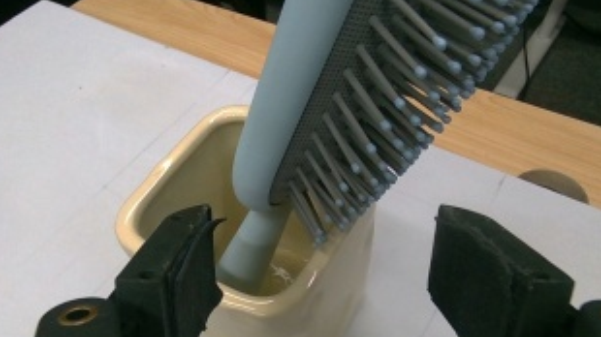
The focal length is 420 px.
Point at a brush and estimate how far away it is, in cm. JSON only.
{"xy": [380, 57], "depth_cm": 8.9}
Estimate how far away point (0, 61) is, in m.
0.413
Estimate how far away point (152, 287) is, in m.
0.070
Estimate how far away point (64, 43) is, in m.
0.419
